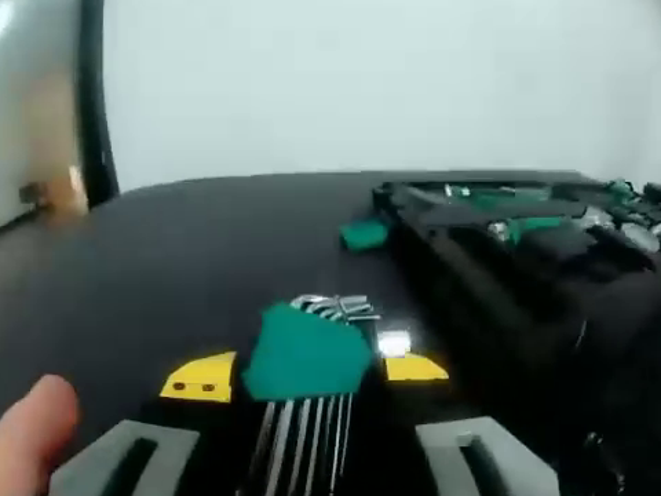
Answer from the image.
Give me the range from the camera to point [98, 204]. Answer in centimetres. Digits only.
47.7
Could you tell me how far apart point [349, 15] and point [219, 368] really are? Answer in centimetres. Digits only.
58.0
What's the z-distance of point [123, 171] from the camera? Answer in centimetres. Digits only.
49.5
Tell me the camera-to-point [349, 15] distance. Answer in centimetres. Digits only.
41.7
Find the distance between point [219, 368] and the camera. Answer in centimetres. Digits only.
9.5
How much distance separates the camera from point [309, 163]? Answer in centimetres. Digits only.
54.6
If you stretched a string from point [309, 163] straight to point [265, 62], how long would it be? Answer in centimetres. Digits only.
21.4
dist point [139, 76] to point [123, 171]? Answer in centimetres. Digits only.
21.0
